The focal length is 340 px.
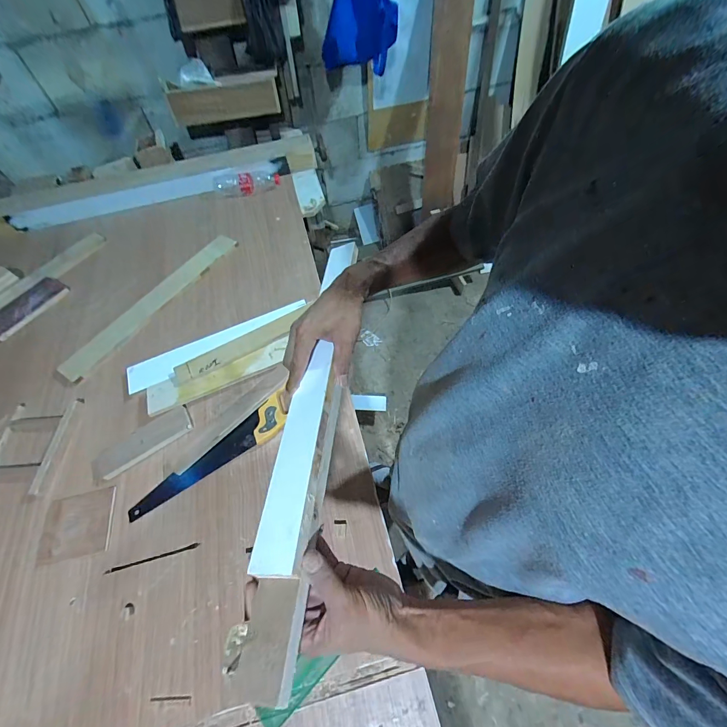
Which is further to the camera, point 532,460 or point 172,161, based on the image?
point 172,161

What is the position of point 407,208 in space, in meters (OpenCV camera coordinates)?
(0.251, -0.883, 1.954)

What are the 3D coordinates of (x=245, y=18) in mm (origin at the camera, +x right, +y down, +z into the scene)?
(-370, -1082, 1076)

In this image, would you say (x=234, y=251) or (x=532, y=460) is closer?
(x=532, y=460)

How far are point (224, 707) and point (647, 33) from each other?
2.758 feet

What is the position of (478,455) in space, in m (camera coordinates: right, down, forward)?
(0.100, 0.080, 0.300)

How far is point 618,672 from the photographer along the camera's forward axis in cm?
27.9

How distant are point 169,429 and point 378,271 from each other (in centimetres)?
59.0

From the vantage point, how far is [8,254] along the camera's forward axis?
1.14m

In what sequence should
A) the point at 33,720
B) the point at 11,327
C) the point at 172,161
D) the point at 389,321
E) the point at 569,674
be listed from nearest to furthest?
the point at 569,674 → the point at 33,720 → the point at 11,327 → the point at 172,161 → the point at 389,321

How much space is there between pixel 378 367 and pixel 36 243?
1352 mm

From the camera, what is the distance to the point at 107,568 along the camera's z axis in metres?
0.62

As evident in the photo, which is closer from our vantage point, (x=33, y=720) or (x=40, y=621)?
(x=33, y=720)

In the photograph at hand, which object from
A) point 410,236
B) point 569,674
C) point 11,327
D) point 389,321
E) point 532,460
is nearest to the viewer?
point 532,460

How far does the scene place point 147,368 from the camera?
0.81m

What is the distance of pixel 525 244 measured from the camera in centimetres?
24.4

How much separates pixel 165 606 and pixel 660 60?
2.799ft

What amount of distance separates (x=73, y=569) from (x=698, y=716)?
33.34 inches

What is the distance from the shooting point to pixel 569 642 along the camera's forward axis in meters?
0.31

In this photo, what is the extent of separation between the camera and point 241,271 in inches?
39.55

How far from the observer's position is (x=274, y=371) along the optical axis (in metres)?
0.81

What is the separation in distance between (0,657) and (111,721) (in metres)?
0.23

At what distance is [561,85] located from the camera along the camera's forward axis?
0.22m
